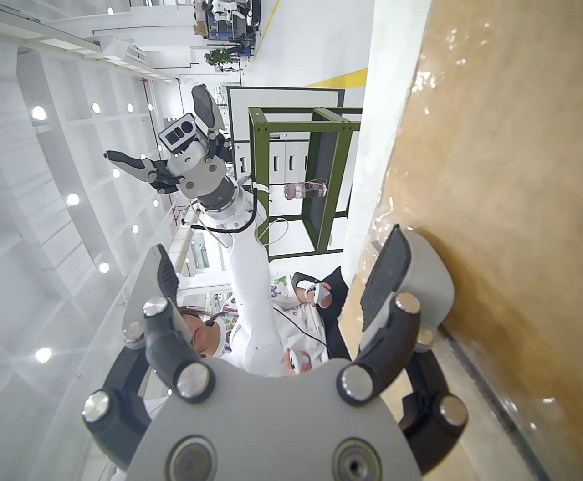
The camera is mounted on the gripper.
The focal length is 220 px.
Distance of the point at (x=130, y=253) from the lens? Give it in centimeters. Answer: The point at (x=130, y=253) sits about 564.8 cm away.
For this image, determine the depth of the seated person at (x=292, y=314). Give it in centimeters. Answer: Maybe 81.1 cm.
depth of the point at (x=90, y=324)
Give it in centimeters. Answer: Around 416.9 cm.
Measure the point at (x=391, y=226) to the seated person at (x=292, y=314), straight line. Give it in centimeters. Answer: Around 77.0 cm.
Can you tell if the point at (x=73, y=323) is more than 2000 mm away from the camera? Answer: Yes
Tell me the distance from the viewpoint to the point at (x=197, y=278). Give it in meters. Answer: Estimated at 6.183 m.
